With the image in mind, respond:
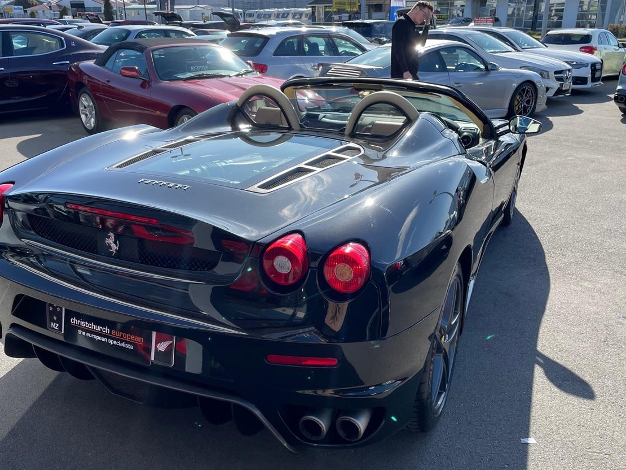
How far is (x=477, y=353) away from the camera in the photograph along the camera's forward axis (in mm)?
3199

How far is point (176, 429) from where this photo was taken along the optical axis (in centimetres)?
256

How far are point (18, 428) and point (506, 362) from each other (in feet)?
7.59

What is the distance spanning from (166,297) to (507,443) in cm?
153

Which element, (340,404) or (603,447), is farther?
(603,447)

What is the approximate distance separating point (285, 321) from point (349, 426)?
43 centimetres

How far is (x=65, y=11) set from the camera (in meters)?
44.7

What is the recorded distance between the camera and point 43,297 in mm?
2210

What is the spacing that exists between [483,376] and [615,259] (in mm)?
2126

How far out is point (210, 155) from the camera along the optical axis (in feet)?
8.94

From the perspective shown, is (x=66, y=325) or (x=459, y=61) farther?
(x=459, y=61)

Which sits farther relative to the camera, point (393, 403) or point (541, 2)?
point (541, 2)

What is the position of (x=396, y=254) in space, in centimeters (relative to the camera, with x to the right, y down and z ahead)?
(28, 6, 201)

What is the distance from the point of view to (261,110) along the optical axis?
3.40 metres

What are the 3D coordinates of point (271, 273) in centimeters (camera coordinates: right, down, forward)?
(-13, 12, 190)

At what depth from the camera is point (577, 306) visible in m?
3.76

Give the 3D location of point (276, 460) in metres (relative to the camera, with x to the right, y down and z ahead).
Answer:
(-0.15, 0.89, 2.39)

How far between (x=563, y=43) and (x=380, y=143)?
49.4 feet

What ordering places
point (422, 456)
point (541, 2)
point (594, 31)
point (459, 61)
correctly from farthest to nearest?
point (541, 2) > point (594, 31) > point (459, 61) > point (422, 456)

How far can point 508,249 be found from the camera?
4677 mm

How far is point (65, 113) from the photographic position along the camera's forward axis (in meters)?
10.7

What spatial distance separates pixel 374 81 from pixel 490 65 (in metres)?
6.80

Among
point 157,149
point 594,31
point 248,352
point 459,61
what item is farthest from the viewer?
point 594,31
